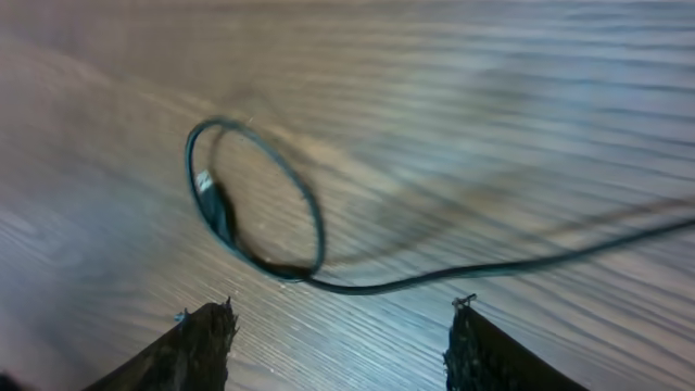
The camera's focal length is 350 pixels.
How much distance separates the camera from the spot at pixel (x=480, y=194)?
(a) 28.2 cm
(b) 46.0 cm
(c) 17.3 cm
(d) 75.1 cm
c
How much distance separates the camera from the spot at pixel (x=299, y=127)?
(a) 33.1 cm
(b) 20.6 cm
b
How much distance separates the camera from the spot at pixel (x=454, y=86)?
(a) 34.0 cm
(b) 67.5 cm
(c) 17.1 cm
c
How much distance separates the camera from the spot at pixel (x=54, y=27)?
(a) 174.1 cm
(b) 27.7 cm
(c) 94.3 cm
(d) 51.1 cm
b
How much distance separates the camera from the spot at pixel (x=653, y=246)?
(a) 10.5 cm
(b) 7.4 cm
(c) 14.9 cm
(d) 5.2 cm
c
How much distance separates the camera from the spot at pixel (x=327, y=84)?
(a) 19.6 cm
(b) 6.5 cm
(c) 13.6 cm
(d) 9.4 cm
a
